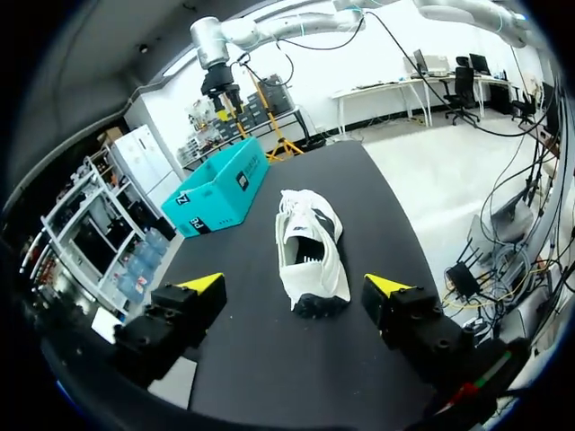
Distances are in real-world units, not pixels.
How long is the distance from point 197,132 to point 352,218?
12.494ft

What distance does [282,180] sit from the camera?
2.181ft

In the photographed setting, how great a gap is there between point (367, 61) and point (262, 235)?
328.9cm

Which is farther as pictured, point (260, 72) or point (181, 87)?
point (181, 87)

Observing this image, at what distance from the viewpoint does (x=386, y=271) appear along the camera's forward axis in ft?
0.857

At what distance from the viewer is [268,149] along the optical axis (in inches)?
130.27

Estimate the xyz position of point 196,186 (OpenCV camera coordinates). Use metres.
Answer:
(-0.425, -0.099, 0.740)

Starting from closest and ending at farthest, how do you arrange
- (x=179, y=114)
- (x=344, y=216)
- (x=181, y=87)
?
(x=344, y=216) < (x=181, y=87) < (x=179, y=114)

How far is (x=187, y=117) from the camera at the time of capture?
3033 millimetres

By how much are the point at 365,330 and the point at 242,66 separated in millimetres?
2753

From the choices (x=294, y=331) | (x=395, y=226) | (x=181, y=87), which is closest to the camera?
(x=294, y=331)

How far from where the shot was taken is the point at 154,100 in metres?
2.515

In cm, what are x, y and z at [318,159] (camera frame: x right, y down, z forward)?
(9.0, -18.6, 68.5)

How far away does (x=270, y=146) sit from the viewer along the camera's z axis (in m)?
3.281

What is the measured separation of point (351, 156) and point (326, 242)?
441 mm

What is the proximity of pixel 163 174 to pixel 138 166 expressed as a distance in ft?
1.806

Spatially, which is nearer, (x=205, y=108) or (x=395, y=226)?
(x=395, y=226)

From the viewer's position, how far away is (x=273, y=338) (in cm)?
24.4

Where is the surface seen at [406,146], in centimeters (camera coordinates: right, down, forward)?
(140.9, -78.4, 198.4)

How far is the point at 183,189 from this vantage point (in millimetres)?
667

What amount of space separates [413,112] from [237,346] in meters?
3.896

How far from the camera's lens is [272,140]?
3.205 m

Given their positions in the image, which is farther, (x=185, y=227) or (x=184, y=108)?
(x=184, y=108)
